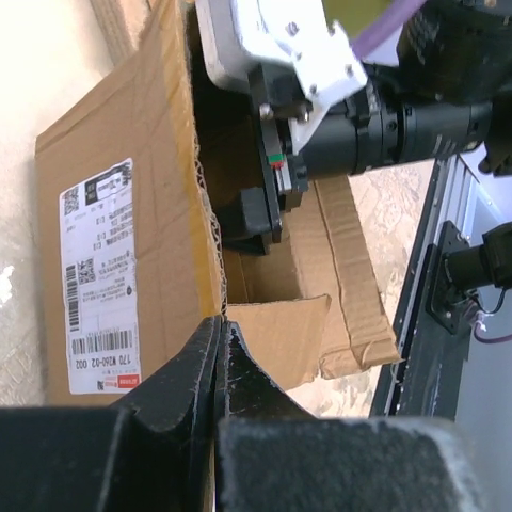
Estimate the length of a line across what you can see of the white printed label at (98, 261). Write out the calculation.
Physical span: about 11.6 cm
Edge pixels: (95, 176), (103, 393)
Apparent span = sqrt((103 - 95)^2 + (393 - 176)^2) = 217 px
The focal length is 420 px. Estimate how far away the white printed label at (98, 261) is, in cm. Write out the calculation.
Distance from the camera = focal length * physical span / apparent span = 420 * 11.6 / 217 = 22.5 cm
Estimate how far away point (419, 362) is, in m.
0.556
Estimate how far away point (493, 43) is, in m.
0.164
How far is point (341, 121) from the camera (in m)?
0.219
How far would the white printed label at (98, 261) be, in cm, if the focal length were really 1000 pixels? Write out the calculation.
Distance from the camera = focal length * physical span / apparent span = 1000 * 11.6 / 217 = 53.5 cm
